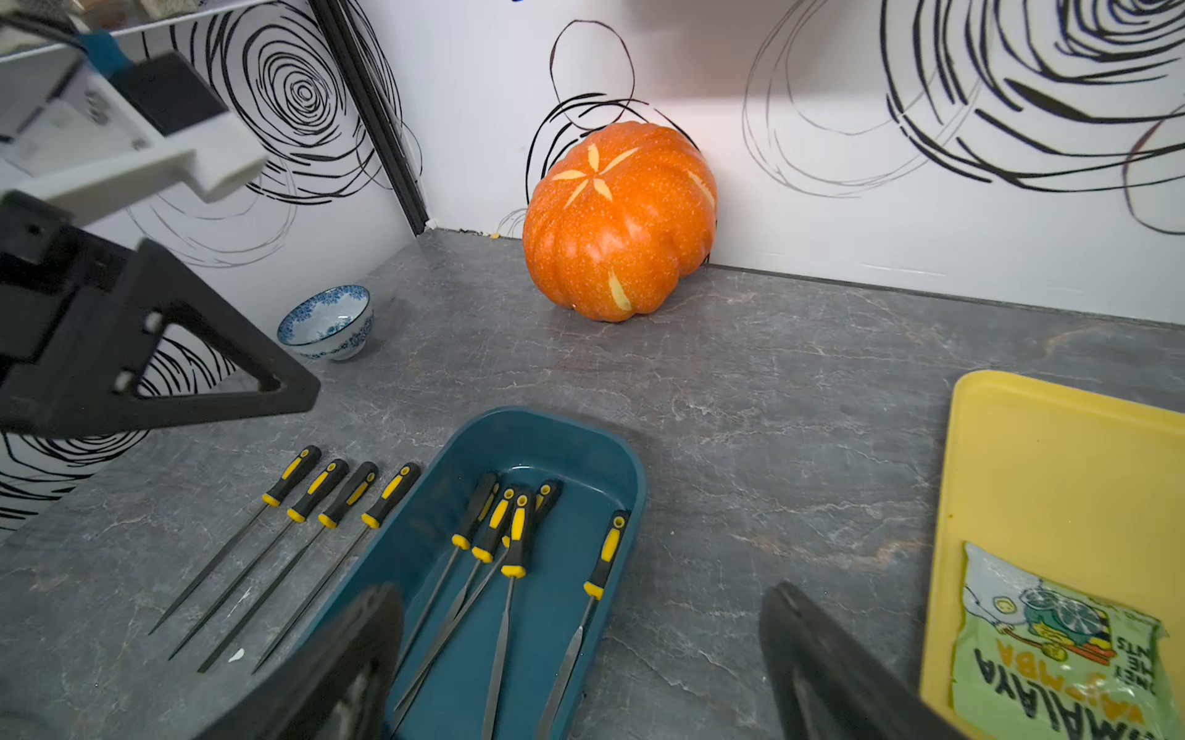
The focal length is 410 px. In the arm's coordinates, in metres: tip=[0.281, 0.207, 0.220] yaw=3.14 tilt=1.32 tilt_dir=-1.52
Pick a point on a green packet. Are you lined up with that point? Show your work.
Green packet: at (1059, 669)
Where the gripper would land, going straight down: below the picture
Offset right in the picture ≈ 0.221 m
Offset up in the picture ≈ 0.032 m
Picture right, in the arm's axes = (cos(yaw), sin(yaw)) = (cos(3.14), sin(3.14)) = (-1.000, 0.002)
Picture up, in the arm's axes = (-sin(yaw), cos(yaw)) = (-0.002, -1.000)
Move = offset right * picture right + offset up * picture up = 0.221 * (-1.000, 0.002) + 0.032 * (-0.002, -1.000) = (-0.221, -0.032) m
Target = tip + move = (0.281, 0.207) + (-0.221, -0.032) = (0.060, 0.175) m
Length of the move = sqrt((-0.221)^2 + (-0.032)^2) = 0.223 m
Lined up (within 0.02 m)? 0.223 >= 0.02, so no
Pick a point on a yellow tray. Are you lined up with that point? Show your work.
Yellow tray: at (1063, 468)
Where the gripper would land, going straight down: below the picture
Offset right in the picture ≈ 0.308 m
Offset up in the picture ≈ 0.143 m
Picture right, in the arm's axes = (cos(yaw), sin(yaw)) = (cos(3.14), sin(3.14)) = (-1.000, 0.002)
Picture up, in the arm's axes = (-sin(yaw), cos(yaw)) = (-0.002, -1.000)
Move = offset right * picture right + offset up * picture up = 0.308 * (-1.000, 0.002) + 0.143 * (-0.002, -1.000) = (-0.308, -0.142) m
Target = tip + move = (0.281, 0.207) + (-0.308, -0.142) = (-0.027, 0.065) m
Length of the move = sqrt((-0.308)^2 + (-0.142)^2) = 0.339 m
Lined up (within 0.02 m)? 0.339 >= 0.02, so no
